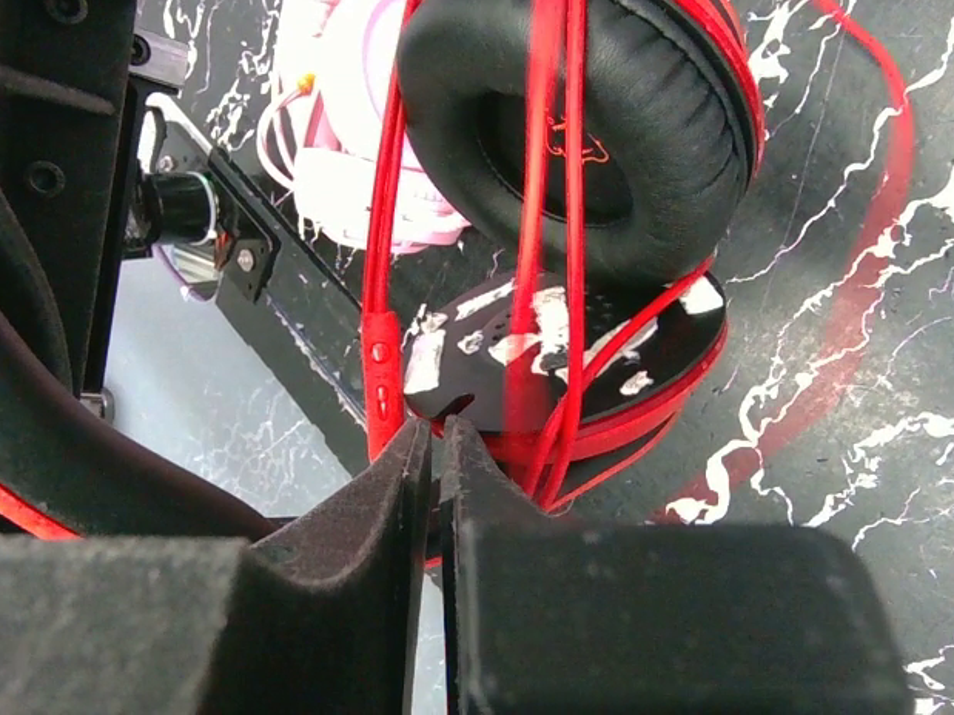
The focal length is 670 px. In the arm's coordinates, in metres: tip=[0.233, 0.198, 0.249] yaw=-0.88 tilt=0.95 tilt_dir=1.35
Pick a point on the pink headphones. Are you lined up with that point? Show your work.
Pink headphones: at (339, 22)
Where the gripper would land if lowered vertically: (759, 322)
Error right in the image ≈ -0.176 m
Error up in the image ≈ 0.146 m
Image right, in the arm's axes = (cos(yaw), sin(yaw)) = (cos(-0.88), sin(-0.88)) = (0.637, -0.771)
Image up, in the arm's axes = (-sin(yaw), cos(yaw)) = (0.771, 0.637)
Move = error right × image right + error up × image up = -0.176 × (0.637, -0.771) + 0.146 × (0.771, 0.637) = (0.000, 0.229) m
New position = tip + move = (0.233, 0.198) + (0.000, 0.229) = (0.233, 0.427) m
Length of the move = √(0.000² + 0.229²) = 0.229 m
Lined up (within 0.02 m)? 0.229 ≥ 0.02, so no
